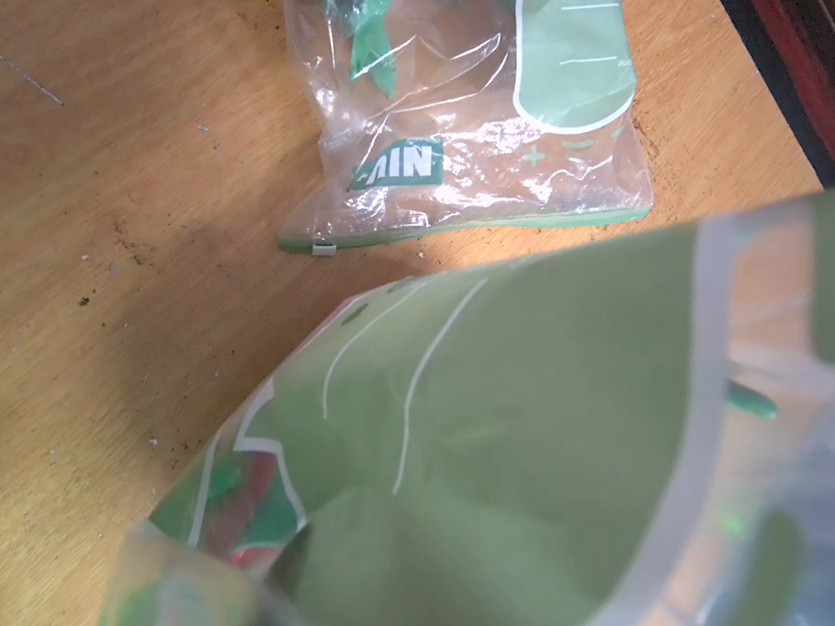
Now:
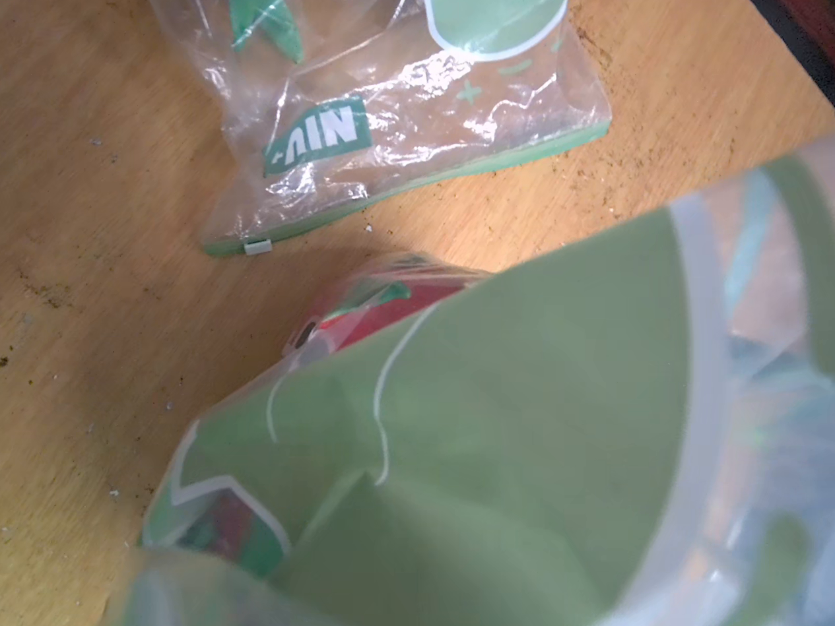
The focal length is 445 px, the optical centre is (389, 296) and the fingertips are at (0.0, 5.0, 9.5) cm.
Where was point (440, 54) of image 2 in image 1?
[517, 119]
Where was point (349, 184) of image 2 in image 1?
[414, 212]
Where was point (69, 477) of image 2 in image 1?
[118, 418]
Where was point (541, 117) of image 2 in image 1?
[591, 190]
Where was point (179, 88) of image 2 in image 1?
[283, 97]
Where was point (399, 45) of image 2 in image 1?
[484, 105]
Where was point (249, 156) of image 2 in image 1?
[337, 171]
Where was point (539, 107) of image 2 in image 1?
[592, 182]
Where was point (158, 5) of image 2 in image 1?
[293, 30]
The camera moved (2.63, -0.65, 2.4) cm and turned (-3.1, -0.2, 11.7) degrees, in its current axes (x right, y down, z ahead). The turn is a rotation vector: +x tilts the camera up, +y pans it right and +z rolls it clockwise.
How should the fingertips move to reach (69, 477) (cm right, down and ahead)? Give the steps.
In image 1: (118, 418)
Lens distortion: small
Corrected for the turn = (118, 418) rotated by (3.1, 0.2, -11.7) degrees = (152, 443)
Parallax in x = 152 - 69 = 83 px
Pixels from centre = 152 - 389 = -237 px
Depth = (focal length * move right - pixels from centre * move ahead) / parallax = (445 * 2.63 - (-237) * 2.4) / 83 = (1170.35 - (-568.8)) / 83 = 1739.15 / 83 = 21.0 cm
Right of the camera ≈ -15.2 cm
Down from the camera ≈ 8.0 cm
Offset = (right, down, depth) - fingertips = (-15.2, 8.0, 21.0) - (0.0, 5.0, 9.5) = (-15.2, 3.0, 11.5) cm
If I closed now, would that point be between the fingertips? no
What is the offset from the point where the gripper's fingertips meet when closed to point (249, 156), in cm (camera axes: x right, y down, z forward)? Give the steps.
In image 1: (337, 171)
Lens distortion: small
Corrected for the turn = (337, 171) rotated by (3.1, 0.2, -11.7) degrees = (311, 158)
Parallax in x = 311 - 249 = 62 px
Pixels from centre = 311 - 389 = -78 px
Depth = (focal length * move right - pixels from centre * move ahead) / parallax = (445 * 2.63 - (-78) * 2.4) / 62 = (1170.35 - (-187.2)) / 62 = 1357.55 / 62 = 21.9 cm
Right of the camera ≈ -6.9 cm
Down from the camera ≈ -6.5 cm
Offset = (right, down, depth) - fingertips = (-6.9, -6.5, 21.9) - (0.0, 5.0, 9.5) = (-6.9, -11.5, 12.4) cm
If I closed now, would that point be between the fingertips? no
